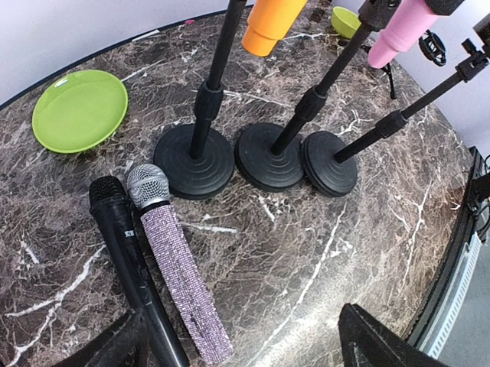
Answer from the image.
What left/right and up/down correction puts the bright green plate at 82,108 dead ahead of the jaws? 23.5 centimetres to the left, then 5.5 centimetres up
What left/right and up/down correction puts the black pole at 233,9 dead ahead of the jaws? 0.6 centimetres to the left, then 13.2 centimetres up
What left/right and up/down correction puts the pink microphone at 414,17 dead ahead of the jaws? 14.1 centimetres to the right, then 15.1 centimetres up
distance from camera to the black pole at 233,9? approximately 14.4 centimetres
